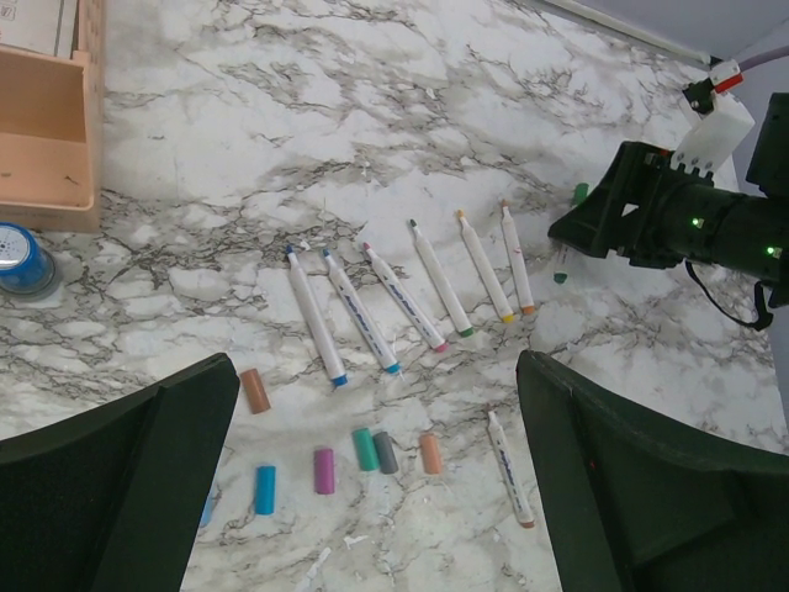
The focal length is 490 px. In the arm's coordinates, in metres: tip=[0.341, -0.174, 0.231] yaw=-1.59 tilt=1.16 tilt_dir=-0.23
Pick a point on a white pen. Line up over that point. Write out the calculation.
White pen: pixel (358, 311)
Going straight down, the gripper lands at: (249, 394)
Error right in the picture ≈ 0.078 m
Error up in the picture ≈ 0.066 m
Picture right, in the arm's axes = (cos(yaw), sin(yaw)) = (cos(-1.59), sin(-1.59)) = (-0.019, -1.000)
Picture up, in the arm's axes = (-sin(yaw), cos(yaw)) = (1.000, -0.019)
Move = error right × picture right + error up × picture up = 0.078 × (-0.019, -1.000) + 0.066 × (1.000, -0.019) = (0.065, -0.079) m
Goal = tip + move = (0.341, -0.174) + (0.065, -0.079) = (0.406, -0.253) m
Distance to move = √(0.065² + (-0.079)²) = 0.102 m
Lined up before moving (within 0.02 m)? 0.102 ≥ 0.02, so no
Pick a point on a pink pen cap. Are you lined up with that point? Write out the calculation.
Pink pen cap: pixel (324, 456)
Going straight down, the gripper lands at: (249, 394)
Error right in the picture ≈ 0.056 m
Error up in the picture ≈ -0.043 m
Picture right, in the arm's axes = (cos(yaw), sin(yaw)) = (cos(-1.59), sin(-1.59)) = (-0.019, -1.000)
Picture up, in the arm's axes = (-sin(yaw), cos(yaw)) = (1.000, -0.019)
Move = error right × picture right + error up × picture up = 0.056 × (-0.019, -1.000) + (-0.043) × (1.000, -0.019) = (-0.044, -0.055) m
Goal = tip + move = (0.341, -0.174) + (-0.044, -0.055) = (0.297, -0.229) m
Distance to move = √((-0.044)² + (-0.055)²) = 0.070 m
Lined up (within 0.02 m)? 0.070 ≥ 0.02, so no
